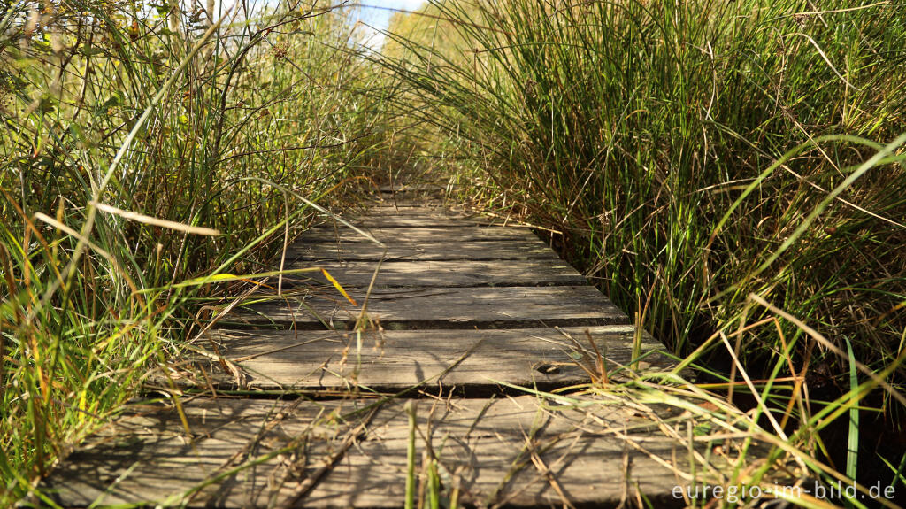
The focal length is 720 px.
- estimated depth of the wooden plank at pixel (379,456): 78.5 cm
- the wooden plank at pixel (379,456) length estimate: 74.0 cm
